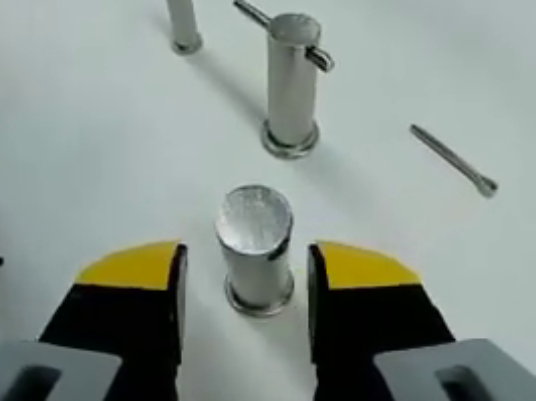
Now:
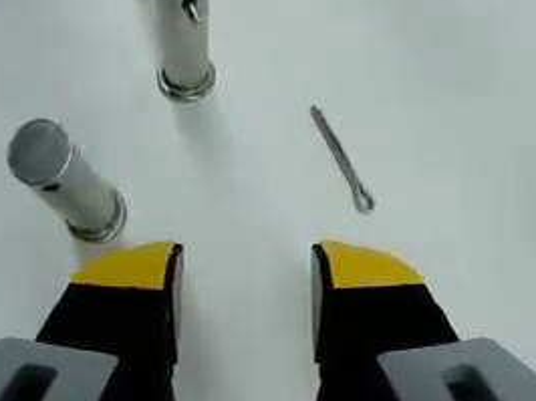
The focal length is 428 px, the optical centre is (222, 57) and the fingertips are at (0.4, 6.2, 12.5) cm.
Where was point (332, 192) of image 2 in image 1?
[460, 189]
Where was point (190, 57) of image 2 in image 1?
[298, 114]
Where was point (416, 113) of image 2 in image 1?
[492, 104]
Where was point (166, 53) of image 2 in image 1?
[271, 116]
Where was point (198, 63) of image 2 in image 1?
[305, 118]
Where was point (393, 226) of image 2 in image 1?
[522, 200]
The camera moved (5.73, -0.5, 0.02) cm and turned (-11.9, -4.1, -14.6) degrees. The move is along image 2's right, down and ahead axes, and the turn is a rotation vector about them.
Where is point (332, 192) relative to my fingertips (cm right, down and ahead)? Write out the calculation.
In image 1: (460, 189)
Lens distortion: too large to triangulate
Depth: about 16.7 cm
Right of the camera: about 4.6 cm
Down from the camera: about 5.6 cm
From the fingertips = (right, down, depth) - fingertips = (4.6, 5.6, 16.7) - (0.4, 6.2, 12.5) = (4.2, -0.6, 4.2) cm
Between the fingers? no
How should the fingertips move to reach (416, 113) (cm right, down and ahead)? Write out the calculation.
In image 1: (492, 104)
Lens distortion: too large to triangulate
Depth: about 18.9 cm
Right of the camera: about 9.2 cm
Down from the camera: about 2.7 cm
From the fingertips = (right, down, depth) - fingertips = (9.2, 2.7, 18.9) - (0.4, 6.2, 12.5) = (8.8, -3.5, 6.4) cm
Between the fingers? no
